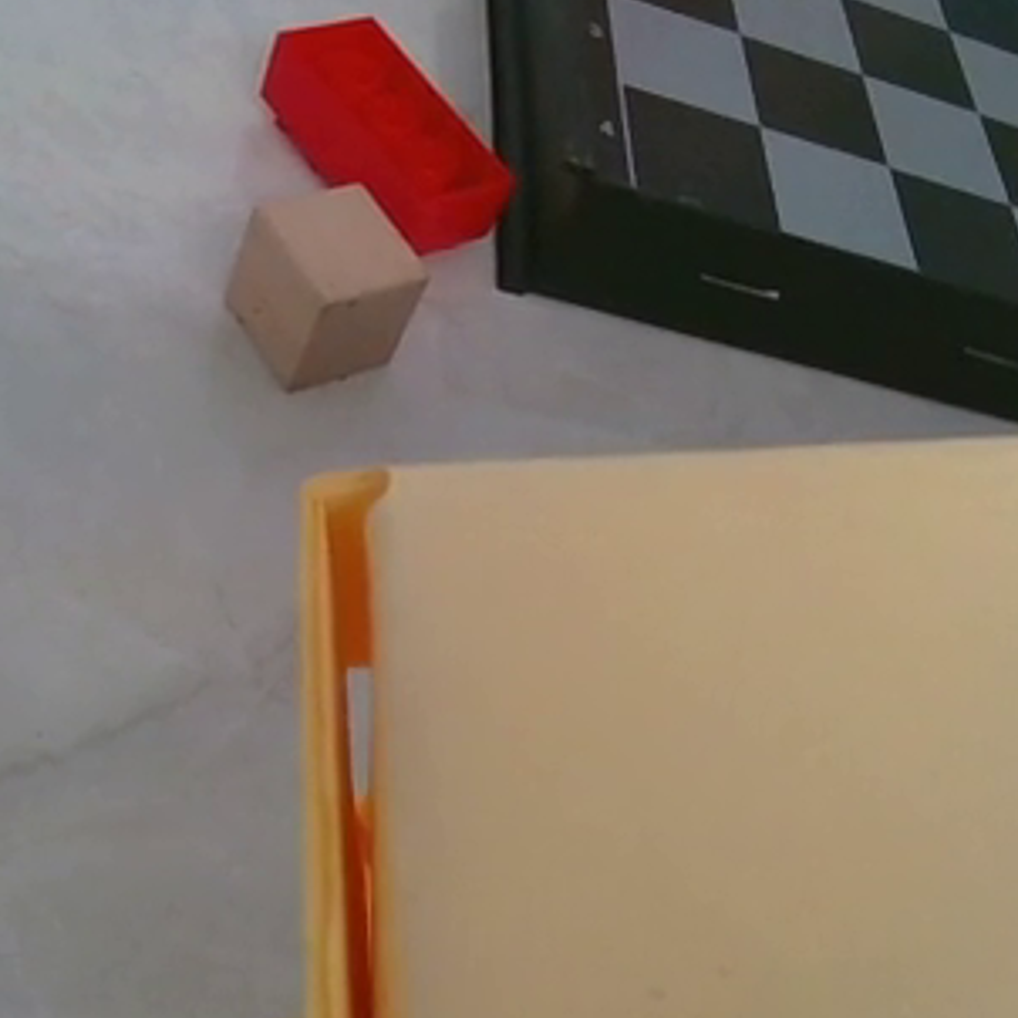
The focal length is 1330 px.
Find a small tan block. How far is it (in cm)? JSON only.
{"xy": [321, 284], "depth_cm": 27.8}
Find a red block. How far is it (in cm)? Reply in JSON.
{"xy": [369, 119], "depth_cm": 32.5}
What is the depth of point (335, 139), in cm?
32.9
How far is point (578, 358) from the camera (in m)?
0.336
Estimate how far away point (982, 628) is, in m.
0.053
